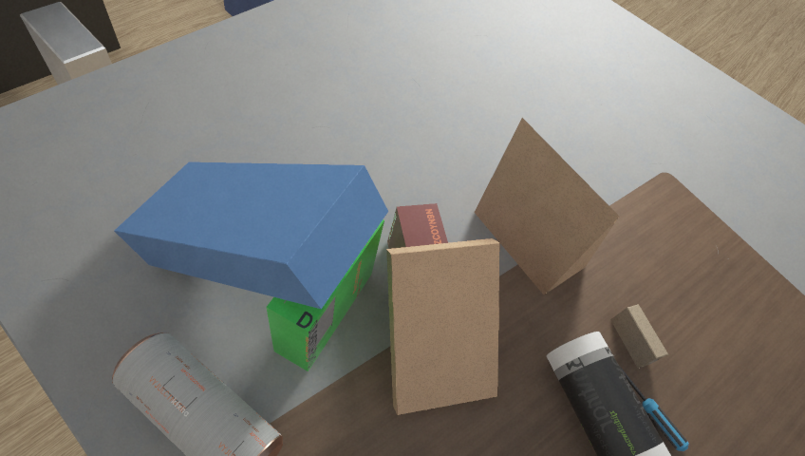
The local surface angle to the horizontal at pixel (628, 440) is 27°.
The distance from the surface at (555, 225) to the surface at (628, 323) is 13.1 centimeters.
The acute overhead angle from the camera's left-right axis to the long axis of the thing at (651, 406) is 57°.
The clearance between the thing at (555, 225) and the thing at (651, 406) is 7.1 centimeters.
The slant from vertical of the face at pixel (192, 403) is 90°.
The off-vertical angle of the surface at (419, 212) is 90°.
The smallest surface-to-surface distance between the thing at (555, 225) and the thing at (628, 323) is 5.8 centimeters.
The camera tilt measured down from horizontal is 56°.
